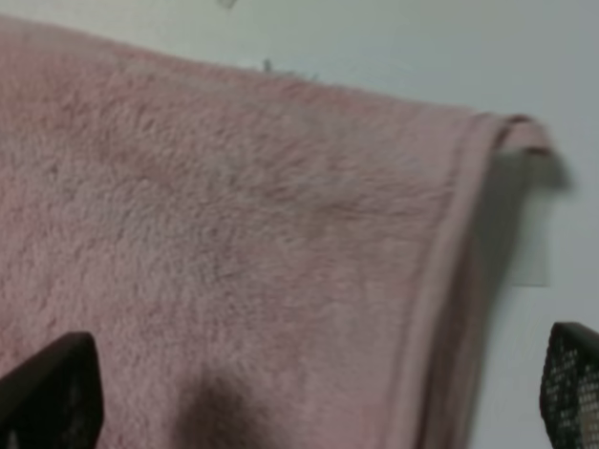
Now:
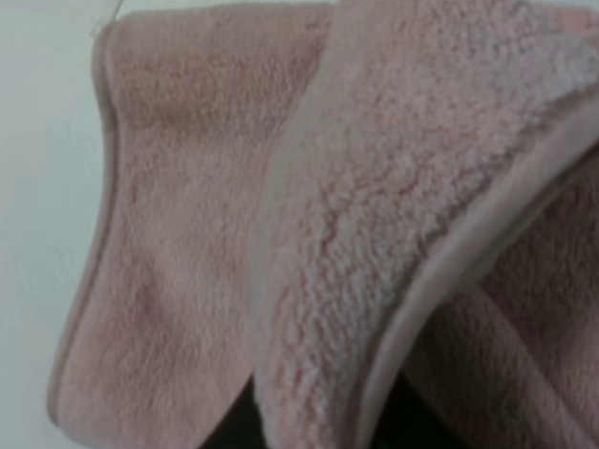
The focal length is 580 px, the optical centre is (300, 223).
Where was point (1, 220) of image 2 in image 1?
out of view
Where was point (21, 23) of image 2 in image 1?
out of view
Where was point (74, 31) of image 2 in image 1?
out of view
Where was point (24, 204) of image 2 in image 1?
out of view
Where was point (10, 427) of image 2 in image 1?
out of view
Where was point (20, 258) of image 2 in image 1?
out of view
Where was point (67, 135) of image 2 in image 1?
out of view
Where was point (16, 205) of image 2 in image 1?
out of view
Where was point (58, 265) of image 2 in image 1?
out of view
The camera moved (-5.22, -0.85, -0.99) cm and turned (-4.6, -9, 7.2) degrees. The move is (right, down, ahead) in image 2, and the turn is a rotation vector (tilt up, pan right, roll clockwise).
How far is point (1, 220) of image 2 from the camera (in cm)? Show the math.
Same point in image 1: out of view, so can't triangulate
Depth ≈ 23.5 cm
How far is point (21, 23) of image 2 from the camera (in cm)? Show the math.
Same point in image 1: out of view, so can't triangulate
Depth ≈ 23.8 cm
